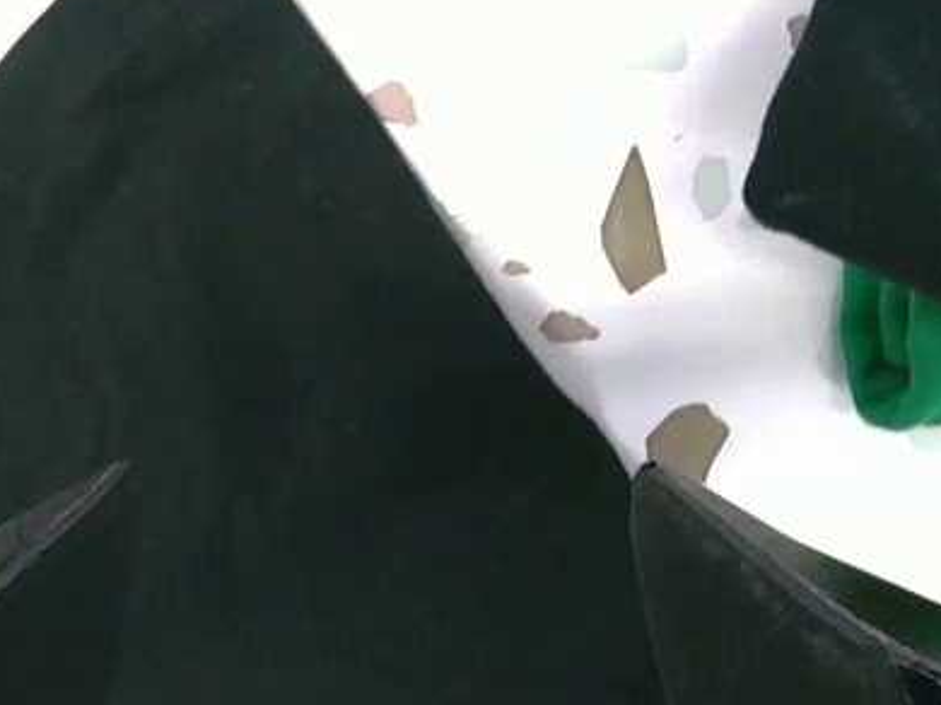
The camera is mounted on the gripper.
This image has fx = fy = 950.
Q1. Is the black cloth at pixel (162, 252) less than 61 mm from the gripper's fingertips?
A1. No.

